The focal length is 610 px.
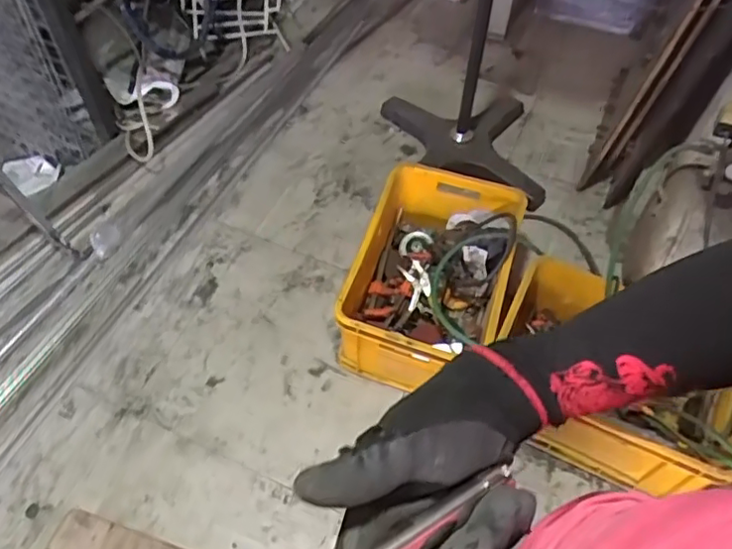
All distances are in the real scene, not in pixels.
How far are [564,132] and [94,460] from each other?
6.372 ft

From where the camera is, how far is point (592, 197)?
6.528ft

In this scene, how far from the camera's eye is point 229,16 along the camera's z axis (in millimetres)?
2316

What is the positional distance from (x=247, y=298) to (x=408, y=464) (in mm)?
1461

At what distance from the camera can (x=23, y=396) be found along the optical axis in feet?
5.10

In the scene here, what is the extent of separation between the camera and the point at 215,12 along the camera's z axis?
2308 millimetres

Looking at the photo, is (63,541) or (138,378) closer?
(63,541)

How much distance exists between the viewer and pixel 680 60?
152.1 centimetres

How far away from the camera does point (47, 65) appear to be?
179.3cm

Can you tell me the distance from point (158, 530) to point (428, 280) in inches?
34.05

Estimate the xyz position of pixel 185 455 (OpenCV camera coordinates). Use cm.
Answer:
(-43.8, 44.1, 148.9)

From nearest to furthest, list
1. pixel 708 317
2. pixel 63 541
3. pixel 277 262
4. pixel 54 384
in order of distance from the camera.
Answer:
pixel 708 317 < pixel 63 541 < pixel 54 384 < pixel 277 262

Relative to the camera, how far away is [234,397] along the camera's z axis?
1594 millimetres

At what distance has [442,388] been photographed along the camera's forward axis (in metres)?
0.38

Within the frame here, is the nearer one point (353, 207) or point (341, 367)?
point (341, 367)

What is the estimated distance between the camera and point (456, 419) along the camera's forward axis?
0.36 m

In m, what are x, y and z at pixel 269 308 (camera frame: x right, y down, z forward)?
(-0.277, 0.098, 1.748)

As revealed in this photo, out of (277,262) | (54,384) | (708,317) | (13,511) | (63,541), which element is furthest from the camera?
(277,262)

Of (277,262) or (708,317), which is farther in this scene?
(277,262)

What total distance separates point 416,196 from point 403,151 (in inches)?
17.98

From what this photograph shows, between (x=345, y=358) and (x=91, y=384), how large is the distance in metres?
0.67

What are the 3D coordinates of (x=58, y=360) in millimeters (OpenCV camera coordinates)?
(-818, 228, 1624)

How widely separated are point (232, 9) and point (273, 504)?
1793 millimetres
